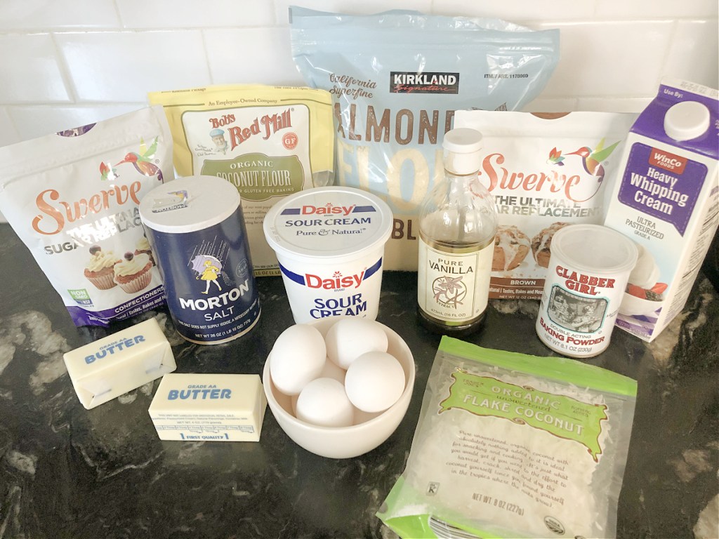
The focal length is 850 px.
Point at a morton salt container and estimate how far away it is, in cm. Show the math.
Position in the image: (203, 257)
Opposite edges: (181, 179), (225, 341)
Size in the image = √((225 − 181)² + (341 − 179)²) = 168 px
Physical size ≈ 13.9 cm
Distance = focal length × physical size ÷ size in the image = 850 × 13.9 ÷ 168 = 70.3 cm
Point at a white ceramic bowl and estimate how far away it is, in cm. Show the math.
Position in the image: (342, 434)
Opposite edges: (286, 432), (413, 384)
Size in the image = √((413 − 286)² + (432 − 384)²) = 136 px
Physical size ≈ 10.1 cm
Distance = focal length × physical size ÷ size in the image = 850 × 10.1 ÷ 136 = 63.1 cm
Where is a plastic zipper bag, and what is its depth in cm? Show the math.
Position in the image: (413, 93)
Opposite edges: (337, 137), (557, 31)
Size in the image = √((557 − 337)² + (137 − 31)²) = 244 px
Physical size ≈ 21.2 cm
Distance = focal length × physical size ÷ size in the image = 850 × 21.2 ÷ 244 = 73.9 cm
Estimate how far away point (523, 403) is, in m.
0.665
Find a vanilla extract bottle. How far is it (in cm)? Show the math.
Position in the image: (456, 241)
Opposite edges: (450, 333), (465, 128)
Size in the image = √((465 − 450)² + (333 − 128)²) = 206 px
Physical size ≈ 17.5 cm
Distance = focal length × physical size ÷ size in the image = 850 × 17.5 ÷ 206 = 72.2 cm
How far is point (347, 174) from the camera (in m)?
0.784
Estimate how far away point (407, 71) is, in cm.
73.3
